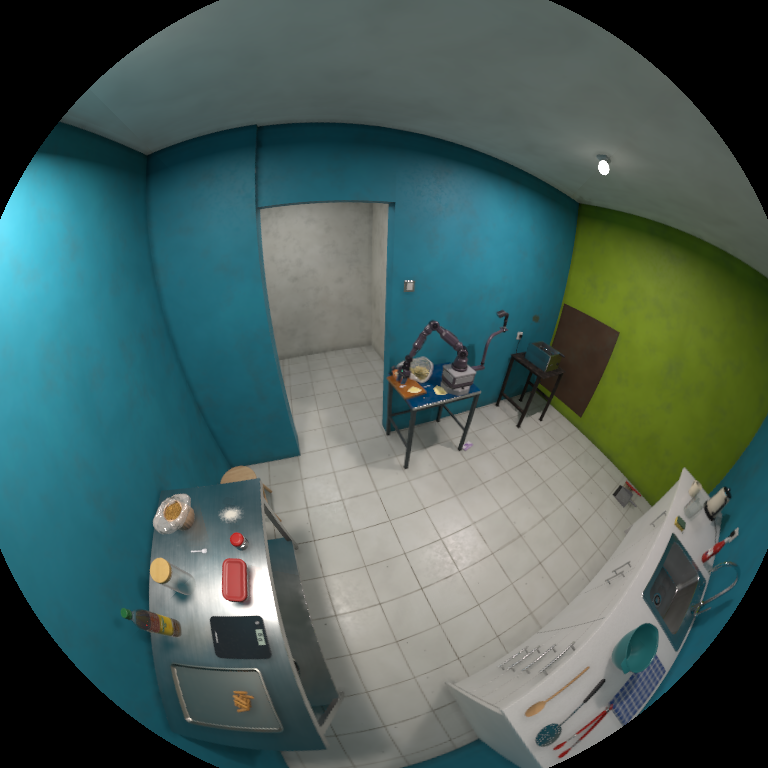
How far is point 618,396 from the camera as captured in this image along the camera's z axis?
1938 mm

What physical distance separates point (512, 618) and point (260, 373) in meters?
2.52

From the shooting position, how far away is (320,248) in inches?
120.32

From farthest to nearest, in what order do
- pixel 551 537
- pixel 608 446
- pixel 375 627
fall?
pixel 608 446 → pixel 551 537 → pixel 375 627

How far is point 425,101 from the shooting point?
2.184 ft

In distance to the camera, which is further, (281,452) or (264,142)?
(281,452)

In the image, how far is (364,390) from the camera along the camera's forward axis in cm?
315.1

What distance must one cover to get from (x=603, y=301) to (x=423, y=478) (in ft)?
8.88

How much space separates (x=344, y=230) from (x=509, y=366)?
279.0 cm

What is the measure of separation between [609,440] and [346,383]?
3.44m

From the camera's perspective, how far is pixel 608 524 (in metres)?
1.44

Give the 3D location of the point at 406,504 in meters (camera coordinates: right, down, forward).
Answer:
(0.182, 0.976, 1.876)

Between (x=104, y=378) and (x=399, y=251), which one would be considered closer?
(x=104, y=378)

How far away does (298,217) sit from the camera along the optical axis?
2701 millimetres

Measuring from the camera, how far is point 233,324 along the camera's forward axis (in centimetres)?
141.1

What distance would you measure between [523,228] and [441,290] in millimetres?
1082

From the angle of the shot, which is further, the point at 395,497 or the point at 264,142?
the point at 395,497

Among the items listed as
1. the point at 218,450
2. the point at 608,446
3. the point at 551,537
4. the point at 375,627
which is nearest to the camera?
the point at 375,627

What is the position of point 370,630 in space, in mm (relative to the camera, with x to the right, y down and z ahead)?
(-85, 1547, 1039)

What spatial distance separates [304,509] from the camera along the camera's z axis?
5.869 ft

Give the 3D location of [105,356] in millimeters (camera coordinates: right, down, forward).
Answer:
(-1195, -118, 595)

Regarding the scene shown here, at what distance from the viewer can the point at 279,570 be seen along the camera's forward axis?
1.19 metres

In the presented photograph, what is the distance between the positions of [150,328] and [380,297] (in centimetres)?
285.4
